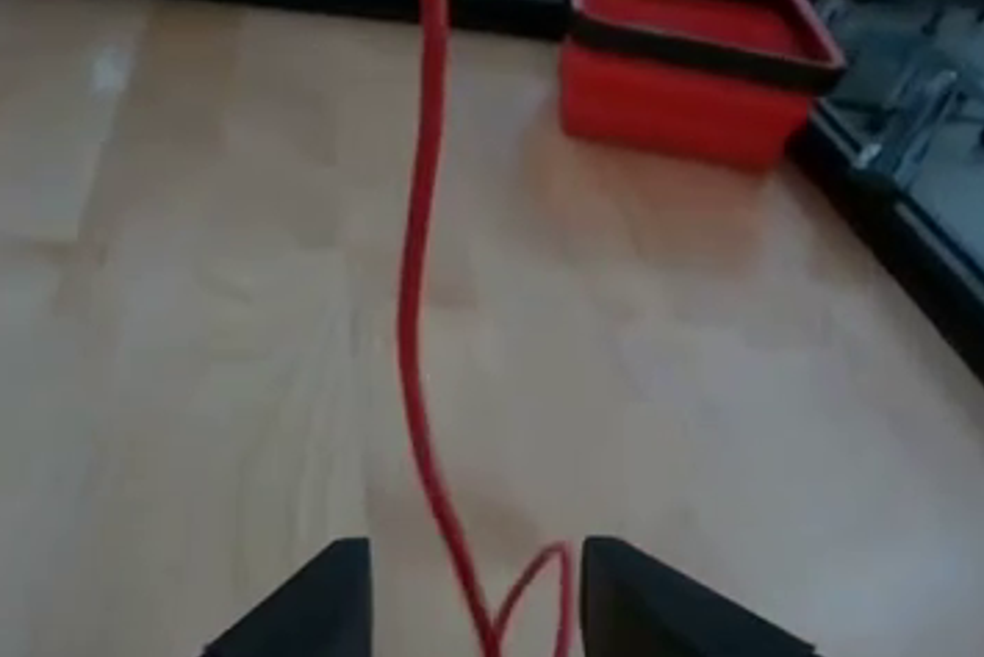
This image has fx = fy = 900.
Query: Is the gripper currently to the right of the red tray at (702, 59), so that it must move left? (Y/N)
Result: N
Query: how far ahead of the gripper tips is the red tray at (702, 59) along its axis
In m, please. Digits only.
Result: 0.290
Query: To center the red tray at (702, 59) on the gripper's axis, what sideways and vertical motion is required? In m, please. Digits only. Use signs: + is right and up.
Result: (0.112, 0.066)
